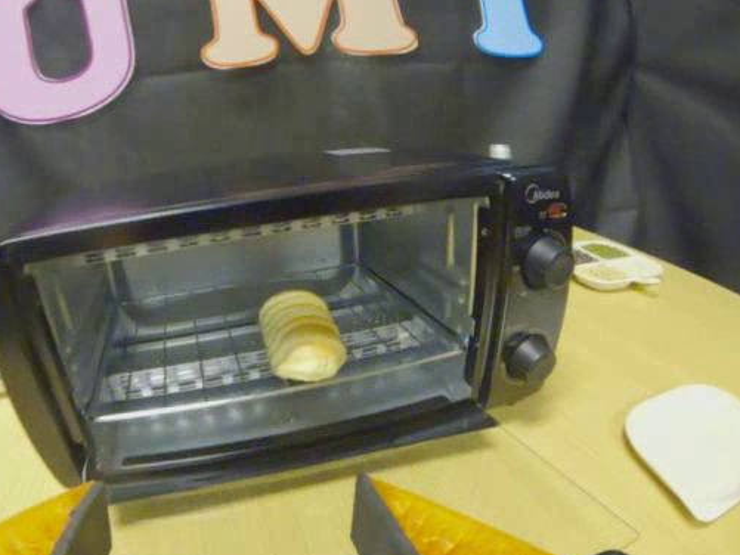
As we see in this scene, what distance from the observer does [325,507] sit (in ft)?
0.87

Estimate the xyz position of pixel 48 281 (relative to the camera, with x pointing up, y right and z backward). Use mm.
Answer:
(0, -154, -197)

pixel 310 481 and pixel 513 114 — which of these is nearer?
pixel 310 481

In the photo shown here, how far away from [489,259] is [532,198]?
49 millimetres

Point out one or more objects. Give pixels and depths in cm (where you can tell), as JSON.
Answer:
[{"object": "black toaster oven", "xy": [532, 312], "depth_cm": 30.6}, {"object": "white square plate", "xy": [702, 447]}]

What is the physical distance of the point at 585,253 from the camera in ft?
2.15

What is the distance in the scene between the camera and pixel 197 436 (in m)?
0.26

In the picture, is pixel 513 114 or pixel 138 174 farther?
pixel 513 114

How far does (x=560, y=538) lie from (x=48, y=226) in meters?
0.34

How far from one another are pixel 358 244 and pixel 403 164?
19.7 centimetres

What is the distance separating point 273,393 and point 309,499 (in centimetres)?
8.3

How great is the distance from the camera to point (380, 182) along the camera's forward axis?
0.779 ft

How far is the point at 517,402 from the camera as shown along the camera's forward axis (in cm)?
37.4

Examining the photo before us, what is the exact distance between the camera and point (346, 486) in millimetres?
283

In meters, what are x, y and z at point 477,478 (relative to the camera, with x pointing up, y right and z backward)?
(-0.148, 0.080, -0.291)

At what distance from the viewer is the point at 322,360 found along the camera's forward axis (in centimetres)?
27.8

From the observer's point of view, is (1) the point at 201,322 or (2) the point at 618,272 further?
(2) the point at 618,272

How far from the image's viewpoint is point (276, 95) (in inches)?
26.06
